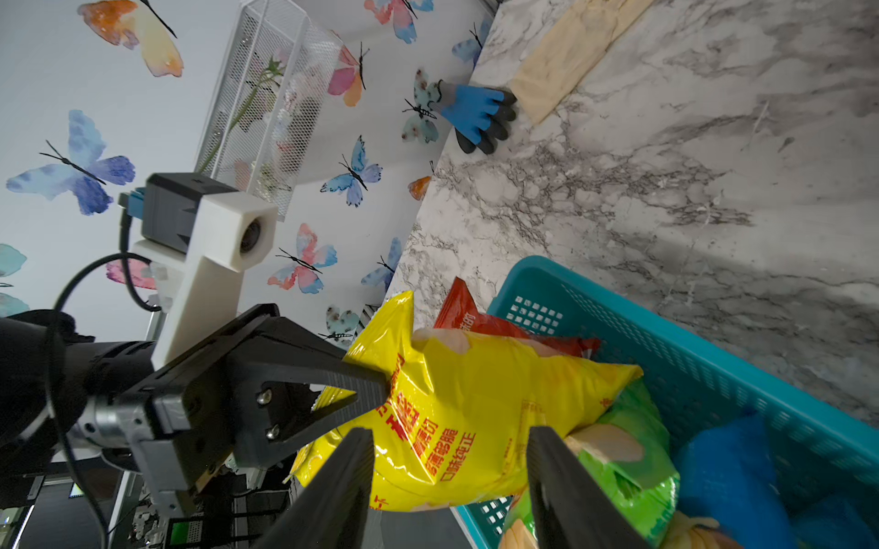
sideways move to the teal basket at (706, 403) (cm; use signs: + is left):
-23.6
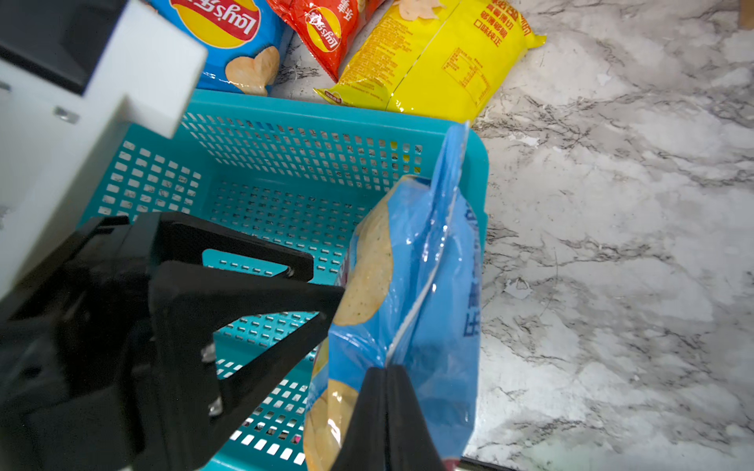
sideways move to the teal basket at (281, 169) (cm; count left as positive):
+11.5
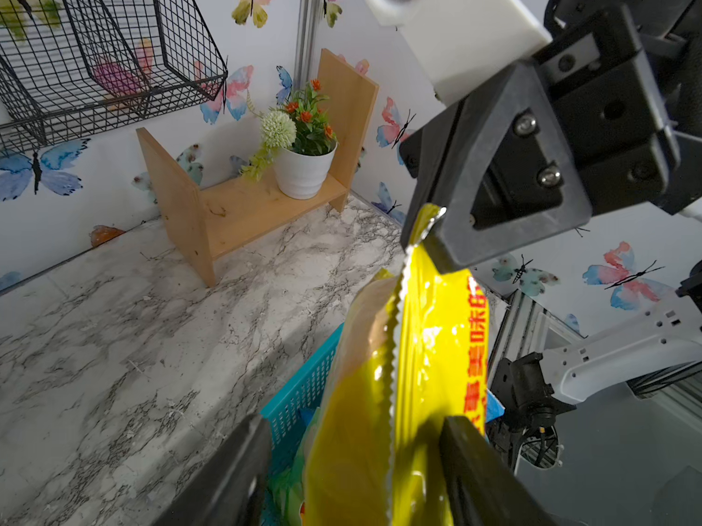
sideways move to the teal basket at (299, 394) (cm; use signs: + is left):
+7.6
